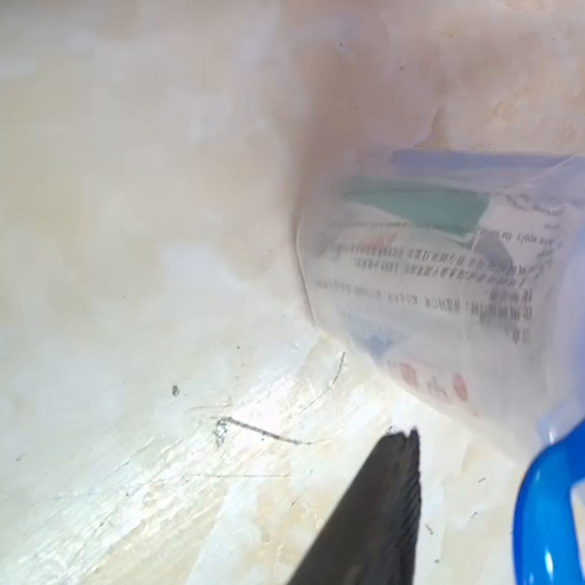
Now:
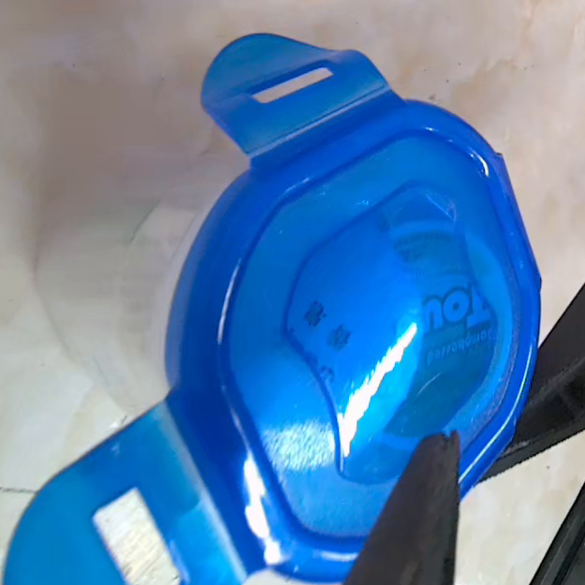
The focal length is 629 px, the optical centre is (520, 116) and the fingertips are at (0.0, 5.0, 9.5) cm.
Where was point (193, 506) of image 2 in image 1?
out of view
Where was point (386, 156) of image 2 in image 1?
out of view
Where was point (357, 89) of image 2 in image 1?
out of view
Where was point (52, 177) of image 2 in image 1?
[314, 145]
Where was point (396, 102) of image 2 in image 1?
out of view
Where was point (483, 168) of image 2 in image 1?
out of view
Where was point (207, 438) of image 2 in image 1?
out of view
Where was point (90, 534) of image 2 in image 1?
[566, 506]
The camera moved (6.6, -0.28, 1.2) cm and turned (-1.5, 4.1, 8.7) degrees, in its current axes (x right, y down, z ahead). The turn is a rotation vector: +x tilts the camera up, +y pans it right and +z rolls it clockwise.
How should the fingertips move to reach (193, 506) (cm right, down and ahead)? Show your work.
Same point in image 1: out of view, so can't triangulate
Depth by eye ≈ 9.4 cm
Right of the camera ≈ -4.9 cm
Down from the camera ≈ 5.5 cm
Offset = (right, down, depth) - fingertips = (-4.9, 5.5, 9.4) - (0.0, 5.0, 9.5) = (-4.9, 0.5, -0.1) cm
Between the fingers? maybe
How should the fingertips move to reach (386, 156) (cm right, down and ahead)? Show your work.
Same point in image 1: out of view, so can't triangulate
Depth by eye ≈ 13.0 cm
Right of the camera = (x - centre x) · depth / focal length = (386 - 520) · 13.0 / 629 = -2.8 cm
Down from the camera = (y - centre y) · depth / focal length = (156 - 116) · 13.0 / 629 = 0.8 cm
Offset = (right, down, depth) - fingertips = (-2.8, 0.8, 13.0) - (0.0, 5.0, 9.5) = (-2.8, -4.2, 3.5) cm
Between the fingers? no
